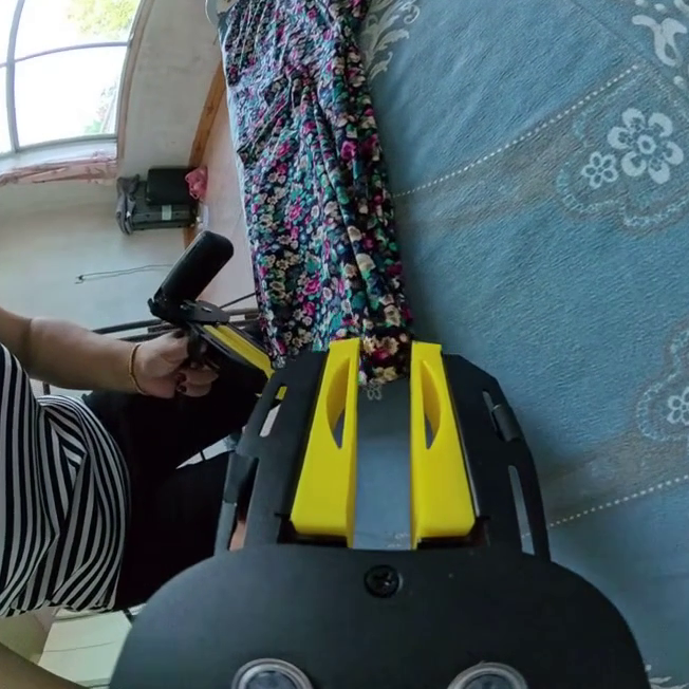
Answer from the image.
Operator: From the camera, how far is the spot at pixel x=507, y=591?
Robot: 3.7cm
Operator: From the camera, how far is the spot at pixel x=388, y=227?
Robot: 14.0cm
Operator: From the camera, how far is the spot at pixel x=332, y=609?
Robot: 3.9cm
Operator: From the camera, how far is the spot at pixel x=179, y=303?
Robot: 26.8cm
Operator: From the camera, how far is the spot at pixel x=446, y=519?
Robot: 5.7cm
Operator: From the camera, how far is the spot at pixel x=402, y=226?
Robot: 14.0cm
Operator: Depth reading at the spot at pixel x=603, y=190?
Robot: 6.3cm
